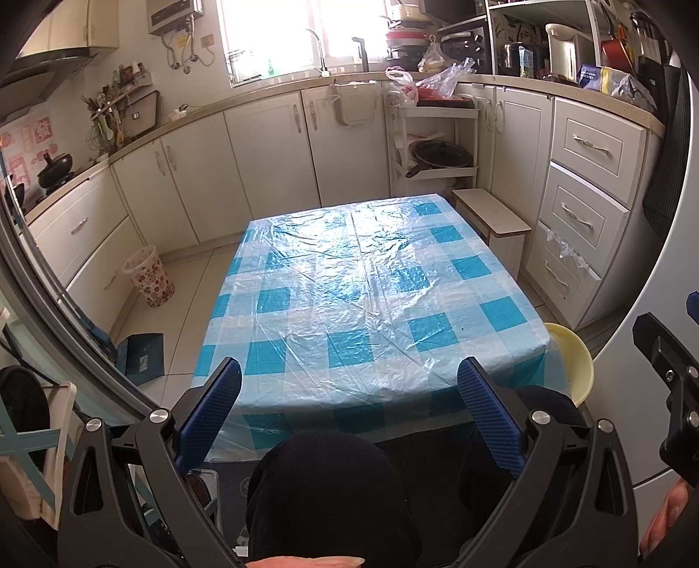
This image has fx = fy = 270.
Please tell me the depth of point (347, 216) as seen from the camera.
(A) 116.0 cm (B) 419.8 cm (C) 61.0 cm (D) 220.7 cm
C
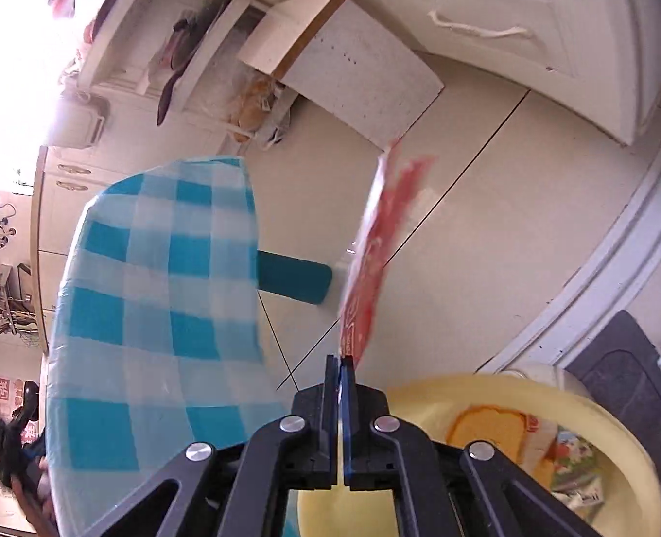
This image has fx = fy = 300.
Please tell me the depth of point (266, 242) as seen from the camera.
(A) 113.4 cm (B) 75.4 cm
B
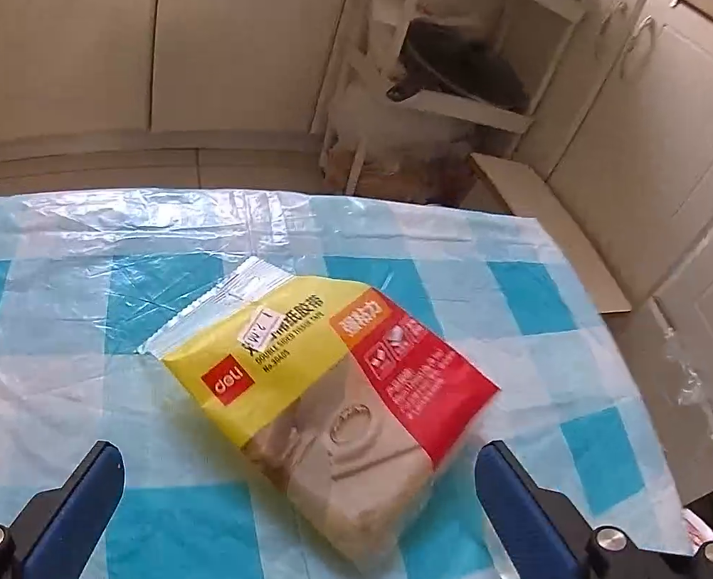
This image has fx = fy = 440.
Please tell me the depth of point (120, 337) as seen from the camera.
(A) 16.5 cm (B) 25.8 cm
A
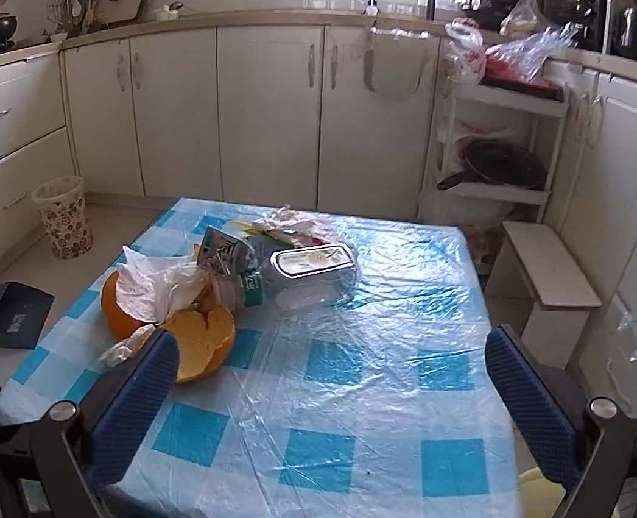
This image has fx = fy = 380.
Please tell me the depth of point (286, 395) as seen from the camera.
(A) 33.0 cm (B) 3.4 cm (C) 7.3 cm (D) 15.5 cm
A
